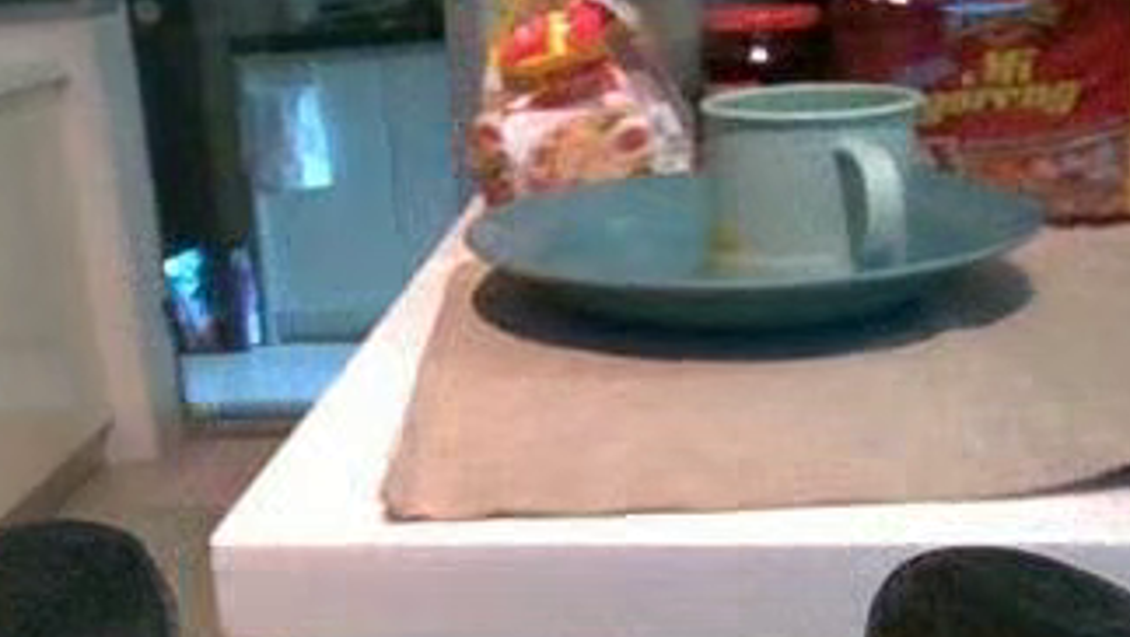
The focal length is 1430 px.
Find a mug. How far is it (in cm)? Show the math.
Pixel: (788, 145)
Opposite edges: (711, 180), (904, 180)
Size in the image = 904 - 711 = 193 px
True size ≈ 6.9 cm
Depth = focal length * true size / size in the image = 1430 * 6.9 / 193 = 51.1 cm
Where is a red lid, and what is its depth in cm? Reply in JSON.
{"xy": [739, 19], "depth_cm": 72.0}
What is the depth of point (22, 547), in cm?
9.0
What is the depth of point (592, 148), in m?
0.684
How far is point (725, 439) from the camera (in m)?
0.435
